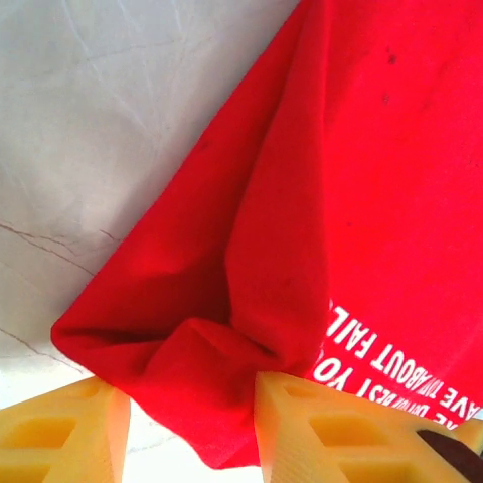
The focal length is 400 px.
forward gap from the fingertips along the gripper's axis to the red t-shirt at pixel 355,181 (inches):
1
